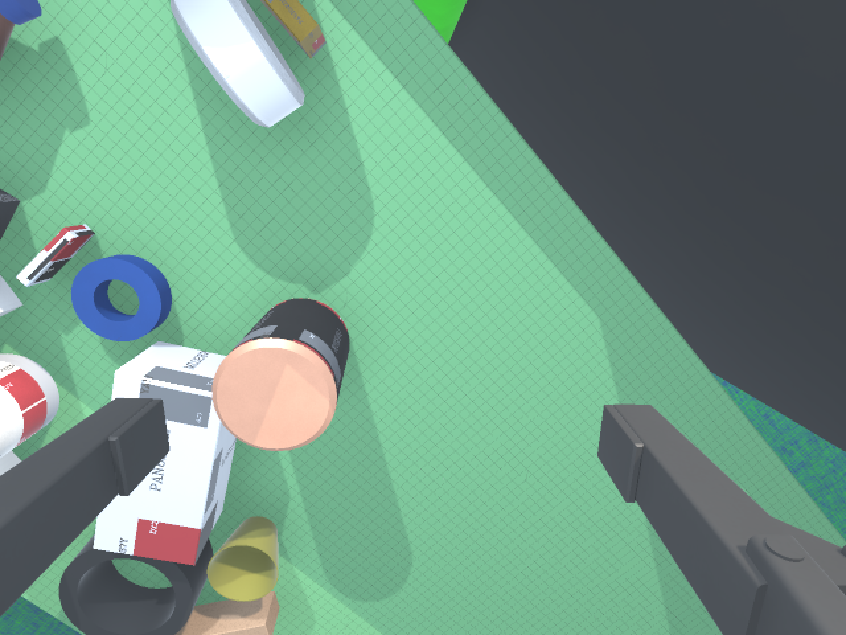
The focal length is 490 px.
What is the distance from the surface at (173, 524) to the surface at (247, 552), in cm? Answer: roughly 10.3 centimeters
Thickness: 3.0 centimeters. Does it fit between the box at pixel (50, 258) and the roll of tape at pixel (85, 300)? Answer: nope
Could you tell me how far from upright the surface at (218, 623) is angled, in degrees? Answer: roughly 0 deg
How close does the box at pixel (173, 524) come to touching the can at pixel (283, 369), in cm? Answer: roughly 0.9 centimeters
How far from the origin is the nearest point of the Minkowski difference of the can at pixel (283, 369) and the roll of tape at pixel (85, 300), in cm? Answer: roughly 6.8 centimeters
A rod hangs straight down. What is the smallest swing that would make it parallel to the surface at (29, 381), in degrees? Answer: roughly 0 deg
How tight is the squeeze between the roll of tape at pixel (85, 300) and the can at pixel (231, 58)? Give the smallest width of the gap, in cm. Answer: roughly 13.8 centimeters
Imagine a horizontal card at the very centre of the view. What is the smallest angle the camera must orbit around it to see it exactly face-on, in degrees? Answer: roughly 16 deg
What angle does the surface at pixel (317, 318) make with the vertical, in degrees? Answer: roughly 0 deg
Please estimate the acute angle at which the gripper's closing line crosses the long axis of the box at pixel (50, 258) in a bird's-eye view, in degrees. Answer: roughly 42 deg
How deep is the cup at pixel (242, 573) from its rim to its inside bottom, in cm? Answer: roughly 4.3 centimeters
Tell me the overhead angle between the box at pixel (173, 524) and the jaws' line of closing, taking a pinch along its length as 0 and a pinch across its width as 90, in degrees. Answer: roughly 75 deg
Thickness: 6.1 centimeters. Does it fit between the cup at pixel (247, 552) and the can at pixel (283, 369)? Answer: yep
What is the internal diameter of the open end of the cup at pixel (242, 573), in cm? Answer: roughly 5.4 centimeters
